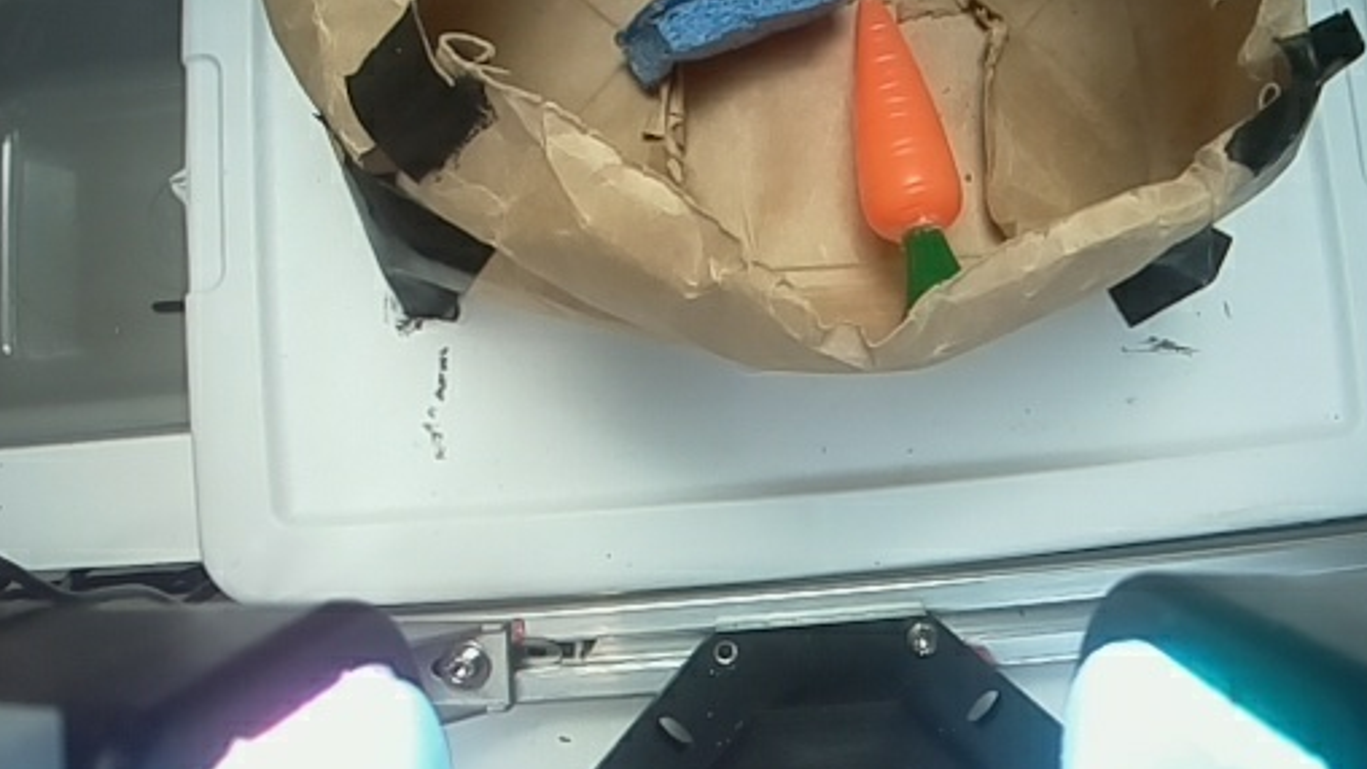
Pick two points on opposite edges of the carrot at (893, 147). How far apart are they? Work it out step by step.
Real size ≈ 2.6 cm
Edge pixels: (857, 159), (942, 132)
Size in pixels = √((942 − 857)² + (159 − 132)²) = 89 px
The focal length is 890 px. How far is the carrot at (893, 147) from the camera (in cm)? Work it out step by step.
Depth = focal length × real size / size in pixels = 890 × 2.6 / 89 = 26.0 cm
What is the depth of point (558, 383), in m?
0.294
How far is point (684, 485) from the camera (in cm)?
29.0
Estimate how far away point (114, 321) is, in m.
0.315
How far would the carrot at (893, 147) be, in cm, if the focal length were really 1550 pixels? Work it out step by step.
Depth = focal length × real size / size in pixels = 1550 × 2.6 / 89 = 45.3 cm
